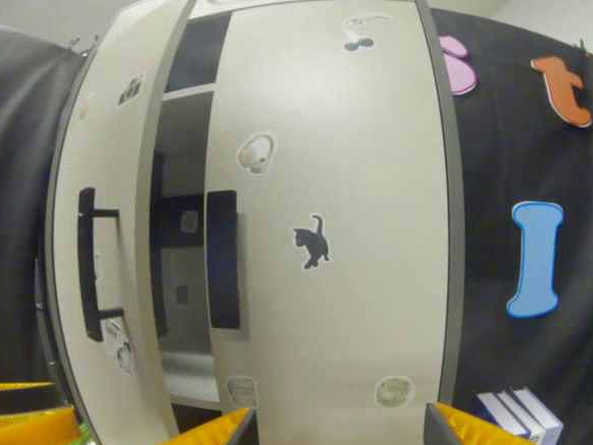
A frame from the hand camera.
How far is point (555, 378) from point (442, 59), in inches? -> 33.1 in
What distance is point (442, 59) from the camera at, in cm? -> 31.6 cm
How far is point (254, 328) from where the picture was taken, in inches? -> 12.4 in
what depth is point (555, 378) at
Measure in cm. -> 53.6 cm
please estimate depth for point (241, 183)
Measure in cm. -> 33.1 cm
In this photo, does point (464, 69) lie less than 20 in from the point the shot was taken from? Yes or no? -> no
